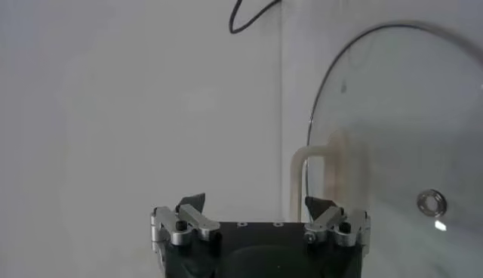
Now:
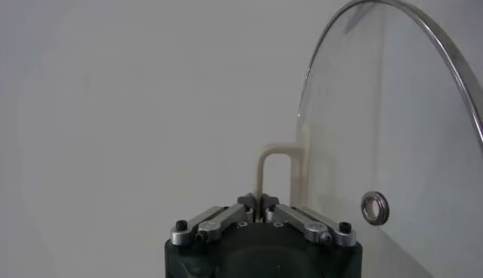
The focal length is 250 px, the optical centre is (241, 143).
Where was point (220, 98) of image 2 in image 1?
[112, 84]
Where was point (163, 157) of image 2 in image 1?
[53, 145]
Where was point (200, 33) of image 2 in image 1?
[87, 16]
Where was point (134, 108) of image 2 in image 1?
[15, 93]
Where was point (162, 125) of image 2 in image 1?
[50, 111]
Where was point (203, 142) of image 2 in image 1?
[96, 129]
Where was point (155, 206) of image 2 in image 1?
[47, 198]
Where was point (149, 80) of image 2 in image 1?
[31, 63]
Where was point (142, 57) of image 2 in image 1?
[21, 38]
